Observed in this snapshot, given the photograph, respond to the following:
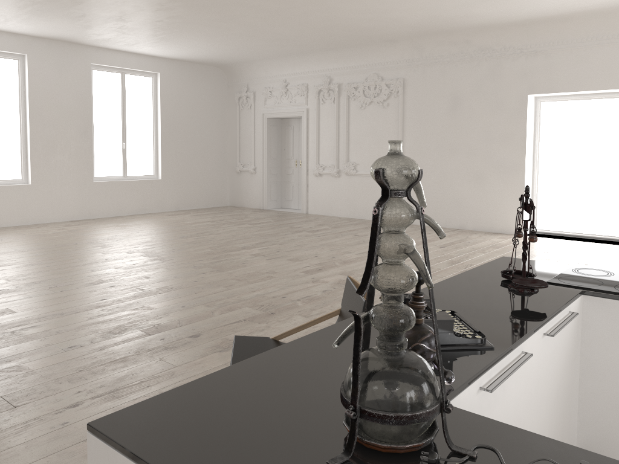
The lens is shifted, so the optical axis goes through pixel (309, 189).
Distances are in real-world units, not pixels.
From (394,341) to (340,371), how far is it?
442 mm

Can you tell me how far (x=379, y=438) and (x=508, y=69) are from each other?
32.6 feet

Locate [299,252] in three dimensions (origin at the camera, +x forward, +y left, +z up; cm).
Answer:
(811, 15, -96)

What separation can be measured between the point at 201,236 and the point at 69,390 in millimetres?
6212

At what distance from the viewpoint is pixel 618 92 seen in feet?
30.3

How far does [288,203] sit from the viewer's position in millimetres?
14422

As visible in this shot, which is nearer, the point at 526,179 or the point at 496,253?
the point at 496,253

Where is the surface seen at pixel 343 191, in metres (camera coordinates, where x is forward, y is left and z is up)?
(12.52, -0.80, -0.06)

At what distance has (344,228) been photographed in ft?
35.0

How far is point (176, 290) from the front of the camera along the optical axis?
584cm

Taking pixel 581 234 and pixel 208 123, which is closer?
pixel 581 234

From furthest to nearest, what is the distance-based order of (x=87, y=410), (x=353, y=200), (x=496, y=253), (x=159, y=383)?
1. (x=353, y=200)
2. (x=496, y=253)
3. (x=159, y=383)
4. (x=87, y=410)

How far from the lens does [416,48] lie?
1101 centimetres

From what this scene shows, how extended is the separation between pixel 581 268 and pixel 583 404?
74 cm

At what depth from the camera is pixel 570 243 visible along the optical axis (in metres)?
9.12

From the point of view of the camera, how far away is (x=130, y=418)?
1.25 m

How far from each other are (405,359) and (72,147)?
11.8 metres

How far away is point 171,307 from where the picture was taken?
518cm

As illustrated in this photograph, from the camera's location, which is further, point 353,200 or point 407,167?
point 353,200

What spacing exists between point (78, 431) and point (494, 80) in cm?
930

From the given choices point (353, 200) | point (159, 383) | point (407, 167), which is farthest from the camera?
point (353, 200)

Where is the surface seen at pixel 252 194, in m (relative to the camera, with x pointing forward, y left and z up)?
(14.49, 1.55, -0.15)

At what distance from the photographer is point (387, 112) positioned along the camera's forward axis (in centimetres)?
1166
